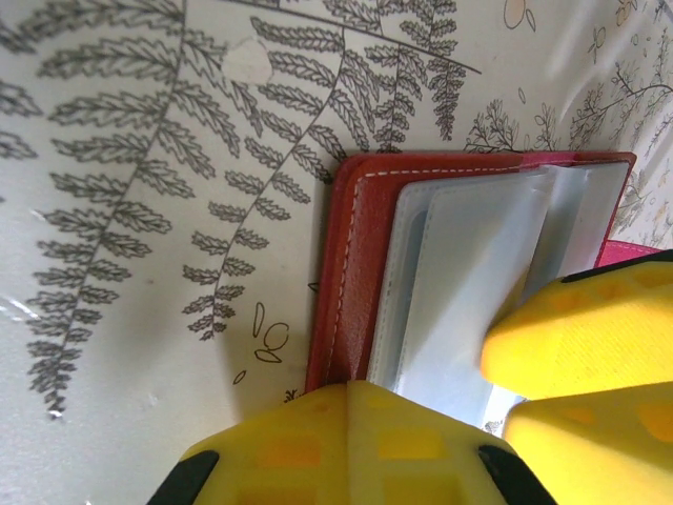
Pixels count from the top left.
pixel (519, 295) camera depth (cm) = 13.7
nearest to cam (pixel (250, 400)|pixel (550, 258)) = pixel (250, 400)
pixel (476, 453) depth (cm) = 6.1
